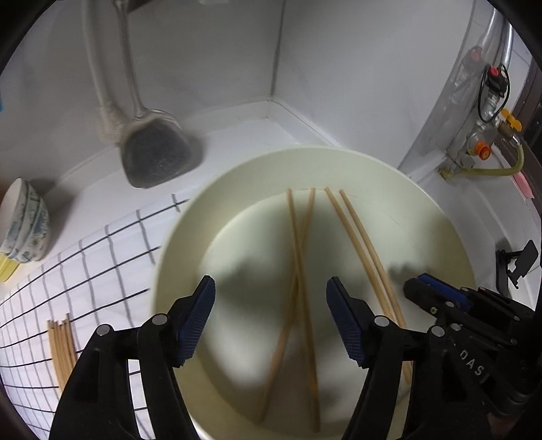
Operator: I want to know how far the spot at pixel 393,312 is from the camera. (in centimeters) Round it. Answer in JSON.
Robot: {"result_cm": 17}
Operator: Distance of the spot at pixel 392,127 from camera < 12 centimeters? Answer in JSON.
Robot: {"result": false}
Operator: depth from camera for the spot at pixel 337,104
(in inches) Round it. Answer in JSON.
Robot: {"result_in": 9}
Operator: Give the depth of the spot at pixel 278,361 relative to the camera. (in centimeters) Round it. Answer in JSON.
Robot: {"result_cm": 14}
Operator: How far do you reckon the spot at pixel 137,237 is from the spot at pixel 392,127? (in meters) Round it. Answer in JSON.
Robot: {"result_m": 0.31}
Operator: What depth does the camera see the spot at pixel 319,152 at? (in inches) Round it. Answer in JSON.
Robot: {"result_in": 8}
